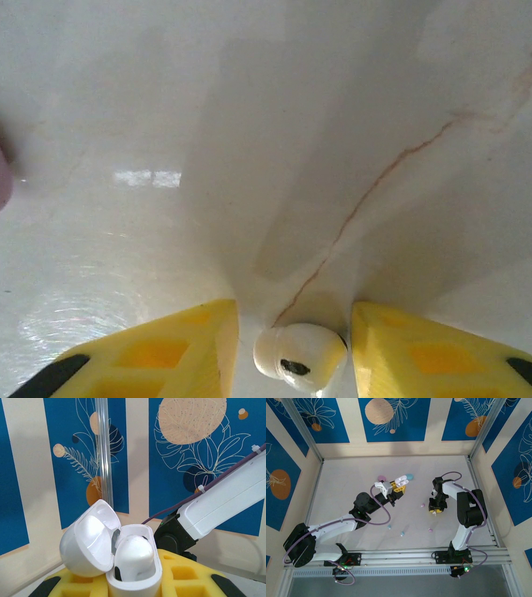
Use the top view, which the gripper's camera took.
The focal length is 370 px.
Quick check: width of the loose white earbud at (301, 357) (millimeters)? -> The real width of the loose white earbud at (301, 357) is roughly 16mm.
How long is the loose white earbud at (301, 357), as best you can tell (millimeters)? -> The span of the loose white earbud at (301, 357) along its longest direction is 23mm.
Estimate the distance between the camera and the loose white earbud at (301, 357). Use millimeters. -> The camera depth at the loose white earbud at (301, 357) is 86mm.
